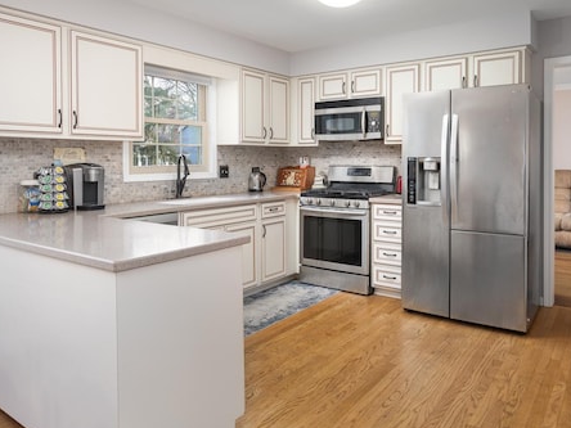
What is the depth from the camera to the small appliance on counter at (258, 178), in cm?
469.3
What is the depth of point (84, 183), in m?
3.062
